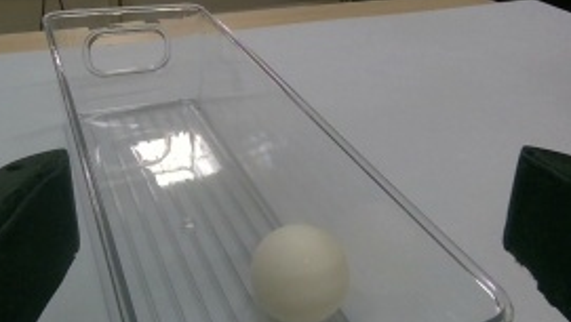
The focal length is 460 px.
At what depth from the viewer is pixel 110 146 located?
0.285 m

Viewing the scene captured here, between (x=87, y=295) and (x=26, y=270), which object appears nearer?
(x=26, y=270)

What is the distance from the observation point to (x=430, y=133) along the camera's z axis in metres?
0.348

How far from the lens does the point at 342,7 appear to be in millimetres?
615

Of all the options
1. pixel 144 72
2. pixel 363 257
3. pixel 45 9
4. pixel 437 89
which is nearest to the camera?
pixel 363 257

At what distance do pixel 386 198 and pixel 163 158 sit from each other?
0.523 feet

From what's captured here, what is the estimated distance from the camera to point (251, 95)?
25.5 centimetres

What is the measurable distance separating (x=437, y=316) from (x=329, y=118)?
7.87 inches

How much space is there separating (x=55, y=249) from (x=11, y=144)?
0.239 metres

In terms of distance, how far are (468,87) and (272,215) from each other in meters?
0.254

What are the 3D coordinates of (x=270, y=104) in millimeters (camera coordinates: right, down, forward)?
(-8, -30, 236)

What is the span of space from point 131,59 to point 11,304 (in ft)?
0.847

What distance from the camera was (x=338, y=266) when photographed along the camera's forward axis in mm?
186

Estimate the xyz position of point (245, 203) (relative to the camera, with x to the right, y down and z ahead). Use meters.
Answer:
(-0.023, 0.024, 0.261)

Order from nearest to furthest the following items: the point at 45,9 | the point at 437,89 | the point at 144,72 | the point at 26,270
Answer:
the point at 26,270, the point at 144,72, the point at 437,89, the point at 45,9

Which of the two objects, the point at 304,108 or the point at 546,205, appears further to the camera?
the point at 304,108

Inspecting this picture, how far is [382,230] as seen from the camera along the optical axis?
180 millimetres

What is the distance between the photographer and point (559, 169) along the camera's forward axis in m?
0.084

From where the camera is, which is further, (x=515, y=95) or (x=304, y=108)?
(x=515, y=95)

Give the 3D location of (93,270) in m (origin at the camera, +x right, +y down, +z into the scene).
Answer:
(-0.092, 0.052, 0.214)

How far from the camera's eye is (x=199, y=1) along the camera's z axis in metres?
1.577

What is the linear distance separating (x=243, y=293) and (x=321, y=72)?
0.243 metres

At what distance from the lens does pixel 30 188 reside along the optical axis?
0.071 m
